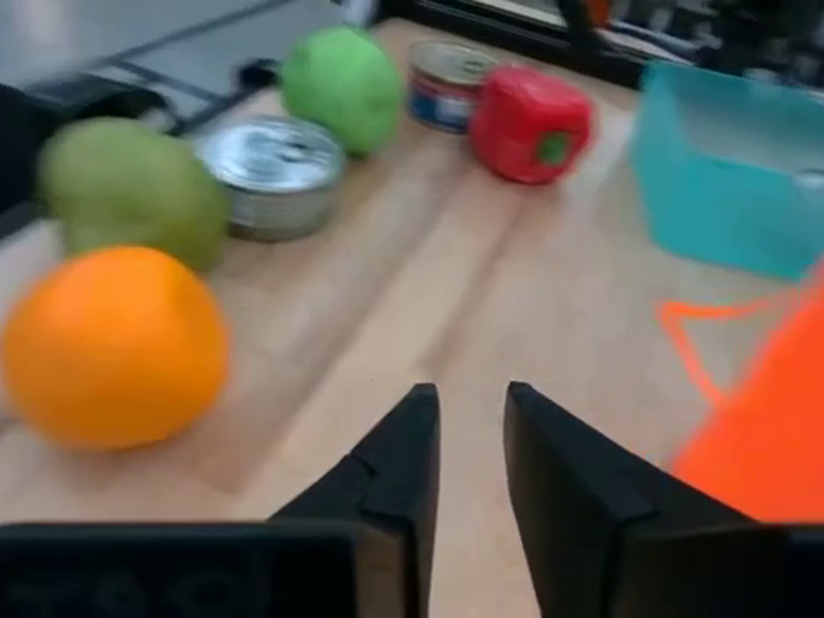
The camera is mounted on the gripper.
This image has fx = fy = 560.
- Using a camera frame where z increases straight out from the lens, is the z value of the orange at (112, 351) smaller than that of the pepper at (533, 127)?
= yes
- Moving straight at a fixed speed, which of the pepper at (533, 127) or the orange at (112, 351) would take the camera fewer seconds to touch?
= the orange
- To get the orange at (112, 351) out of the picture by the longest sideways route, do I slide it left or right?
= right
- If a person described the pepper at (533, 127) as being to the left of the orange at (112, 351) here, did they get it right?
= no
